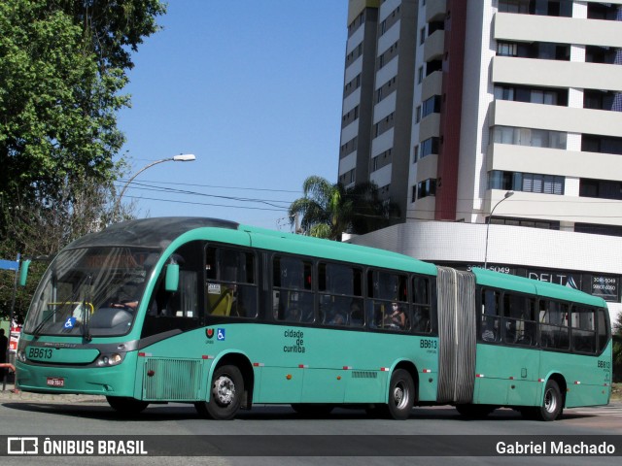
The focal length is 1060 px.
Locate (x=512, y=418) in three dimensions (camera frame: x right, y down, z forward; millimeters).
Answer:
(4709, 4346, 24859)

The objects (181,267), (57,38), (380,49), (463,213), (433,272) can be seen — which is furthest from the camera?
(380,49)

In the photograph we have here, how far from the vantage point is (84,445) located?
1116cm

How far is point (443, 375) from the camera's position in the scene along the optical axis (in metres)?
21.2

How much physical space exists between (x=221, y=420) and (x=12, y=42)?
55.0 ft

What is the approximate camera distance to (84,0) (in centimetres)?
3550

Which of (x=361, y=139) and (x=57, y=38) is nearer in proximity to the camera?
(x=57, y=38)

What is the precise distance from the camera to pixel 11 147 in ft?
103

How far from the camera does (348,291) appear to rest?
61.6 ft

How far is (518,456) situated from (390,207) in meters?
53.9

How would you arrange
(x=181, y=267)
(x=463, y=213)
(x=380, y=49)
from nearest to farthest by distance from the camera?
(x=181, y=267) < (x=463, y=213) < (x=380, y=49)

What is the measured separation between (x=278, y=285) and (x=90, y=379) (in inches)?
151

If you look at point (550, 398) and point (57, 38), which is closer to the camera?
point (550, 398)

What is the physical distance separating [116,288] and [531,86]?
146ft

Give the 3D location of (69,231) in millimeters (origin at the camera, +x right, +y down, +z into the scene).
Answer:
(-7656, -46, 33750)

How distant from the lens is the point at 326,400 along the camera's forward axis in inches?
714

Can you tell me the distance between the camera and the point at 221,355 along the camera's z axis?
1603cm

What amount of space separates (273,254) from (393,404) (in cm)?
431

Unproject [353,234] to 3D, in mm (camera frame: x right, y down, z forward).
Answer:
(2683, 93, 67562)

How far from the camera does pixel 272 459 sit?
11211 mm

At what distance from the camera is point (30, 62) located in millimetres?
29391

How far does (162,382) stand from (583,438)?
724cm

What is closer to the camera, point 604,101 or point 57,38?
point 57,38
